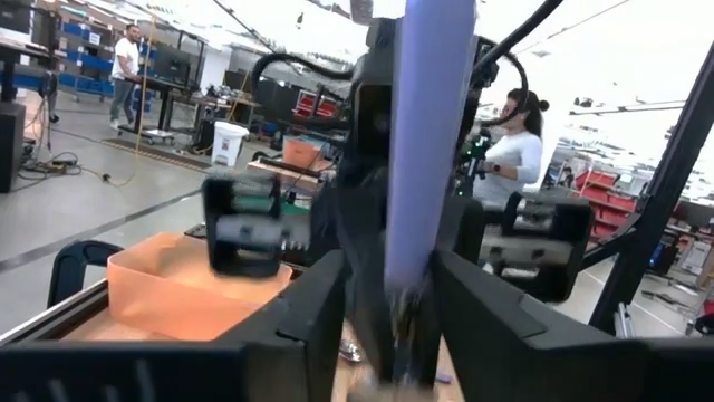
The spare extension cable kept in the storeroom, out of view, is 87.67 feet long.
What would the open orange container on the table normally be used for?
Holding or storing items

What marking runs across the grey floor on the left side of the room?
A dark stripe runs diagonally across the floor.

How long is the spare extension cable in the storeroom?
The spare extension cable is 87.67 feet long.

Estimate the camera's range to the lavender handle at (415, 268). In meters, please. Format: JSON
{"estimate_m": 0.11}

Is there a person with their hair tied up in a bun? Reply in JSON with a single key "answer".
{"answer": "yes"}

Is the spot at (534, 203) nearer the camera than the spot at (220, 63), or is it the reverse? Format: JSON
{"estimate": "spot at (534, 203)"}

